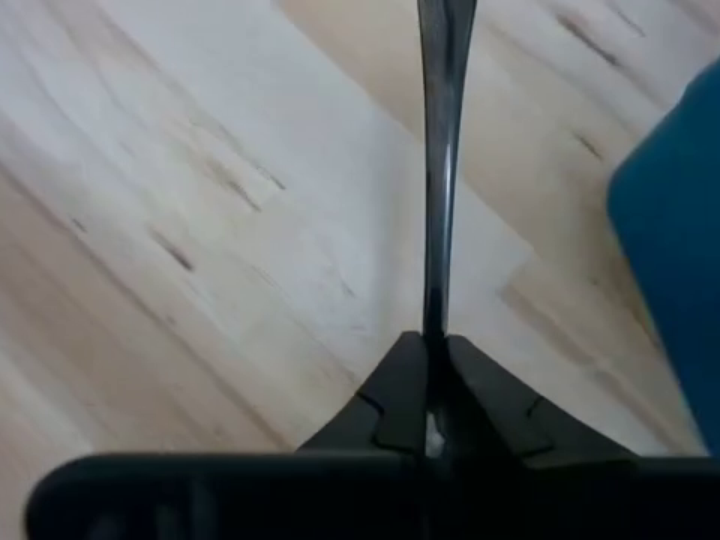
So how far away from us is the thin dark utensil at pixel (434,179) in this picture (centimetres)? 11.1 centimetres.
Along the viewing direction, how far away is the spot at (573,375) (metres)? 0.151 metres.
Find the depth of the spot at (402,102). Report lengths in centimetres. 16.7 centimetres.
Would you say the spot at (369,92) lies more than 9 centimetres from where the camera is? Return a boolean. True
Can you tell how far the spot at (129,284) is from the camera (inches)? 5.7 inches.
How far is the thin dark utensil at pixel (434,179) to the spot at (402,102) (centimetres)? 6.7 centimetres.
